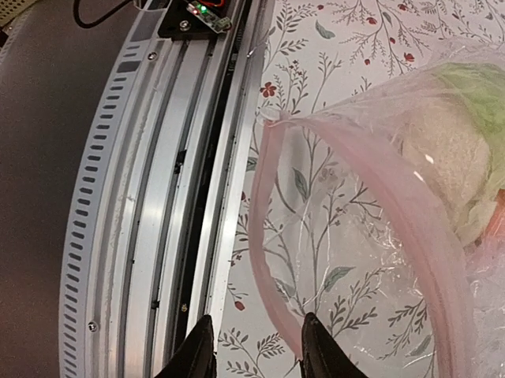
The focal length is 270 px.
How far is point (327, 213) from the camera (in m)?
0.200
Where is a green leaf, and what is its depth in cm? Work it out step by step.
Position in the image: (339, 272)
Edges: (323, 287), (345, 267)
Size in the image = √((345 - 323)² + (287 - 267)²) = 30 px
Real size ≈ 2.2 cm
Depth = focal length × real size / size in the image = 270 × 2.2 / 30 = 19.8 cm
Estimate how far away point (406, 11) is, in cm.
22.8
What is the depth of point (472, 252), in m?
0.173
